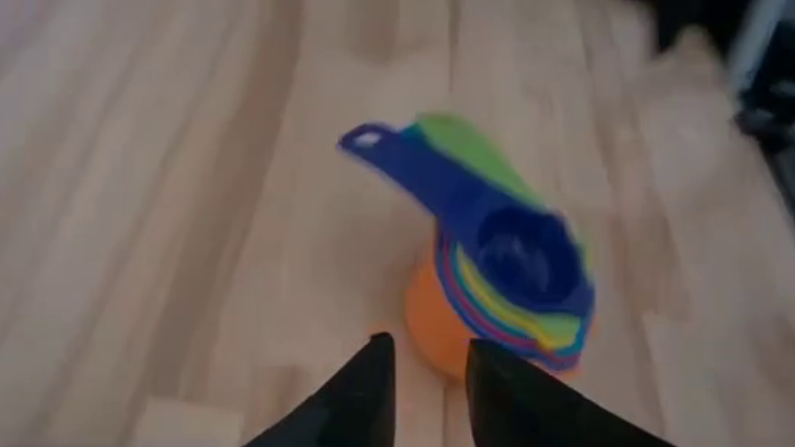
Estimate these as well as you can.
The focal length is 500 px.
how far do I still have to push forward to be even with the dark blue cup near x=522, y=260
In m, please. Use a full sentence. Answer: Moving straight along its axis, the tool tip reaches the level of the dark blue cup near x=522, y=260 after 0.119 metres.
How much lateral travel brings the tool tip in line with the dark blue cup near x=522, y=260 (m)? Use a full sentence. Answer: The sideways correction needed to align the end effector with the dark blue cup near x=522, y=260 is 0.048 metres right.
